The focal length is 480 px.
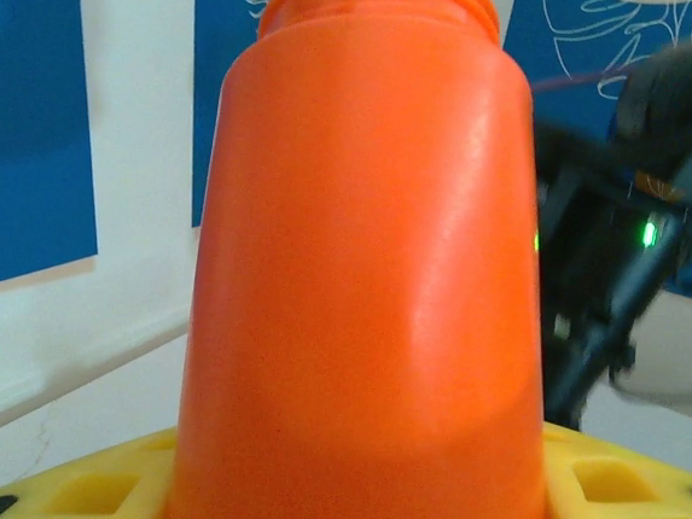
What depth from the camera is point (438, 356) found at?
2.16 inches

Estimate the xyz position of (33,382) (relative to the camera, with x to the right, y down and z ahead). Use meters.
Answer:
(-0.297, 0.116, 0.444)

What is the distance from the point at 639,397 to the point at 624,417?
3.38 inches

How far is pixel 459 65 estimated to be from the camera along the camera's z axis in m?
0.062

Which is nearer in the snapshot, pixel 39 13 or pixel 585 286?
pixel 585 286

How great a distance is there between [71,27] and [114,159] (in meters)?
0.117

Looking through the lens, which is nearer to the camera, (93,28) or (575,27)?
(93,28)

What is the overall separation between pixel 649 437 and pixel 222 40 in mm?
646

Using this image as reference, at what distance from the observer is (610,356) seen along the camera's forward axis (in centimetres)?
22.1

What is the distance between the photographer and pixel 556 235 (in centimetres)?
22.3

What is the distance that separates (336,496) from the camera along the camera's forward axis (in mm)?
51

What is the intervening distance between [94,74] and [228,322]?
446mm

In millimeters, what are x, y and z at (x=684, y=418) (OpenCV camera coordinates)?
(401, 189, 558)

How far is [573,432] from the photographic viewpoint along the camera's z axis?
76mm

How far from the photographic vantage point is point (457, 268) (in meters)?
0.057

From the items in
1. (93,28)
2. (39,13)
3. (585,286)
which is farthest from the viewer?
(93,28)

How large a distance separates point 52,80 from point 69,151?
0.059 meters

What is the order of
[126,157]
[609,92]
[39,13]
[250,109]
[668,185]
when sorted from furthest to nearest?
[609,92], [126,157], [39,13], [668,185], [250,109]

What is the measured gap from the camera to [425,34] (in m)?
0.062

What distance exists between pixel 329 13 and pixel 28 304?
1.504 feet

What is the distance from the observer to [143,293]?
531 mm

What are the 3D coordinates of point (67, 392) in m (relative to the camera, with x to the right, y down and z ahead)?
(-0.286, 0.137, 0.480)

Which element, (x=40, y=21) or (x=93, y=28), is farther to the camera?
(x=93, y=28)
